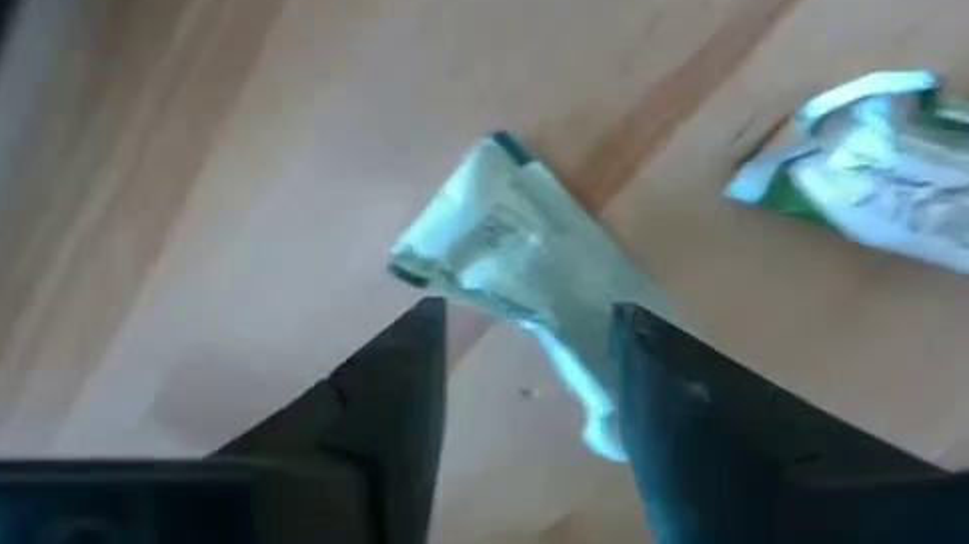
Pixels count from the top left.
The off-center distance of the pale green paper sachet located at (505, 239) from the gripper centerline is 6mm left.
